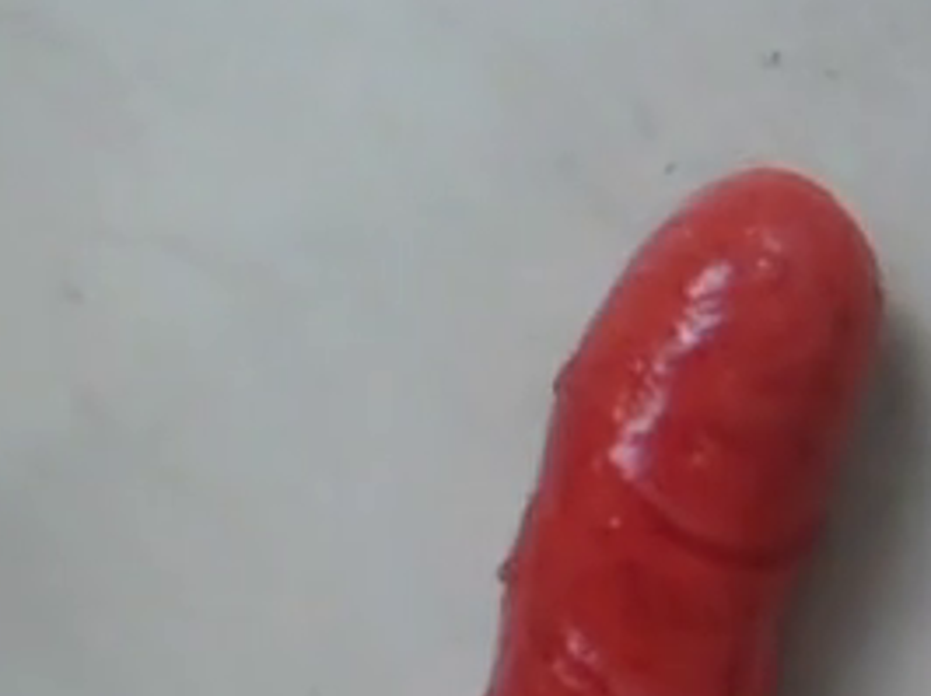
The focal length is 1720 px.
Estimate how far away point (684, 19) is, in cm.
17.4
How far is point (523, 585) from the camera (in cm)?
15.7
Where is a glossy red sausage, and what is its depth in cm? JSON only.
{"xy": [712, 389], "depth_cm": 14.9}
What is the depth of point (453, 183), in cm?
17.9
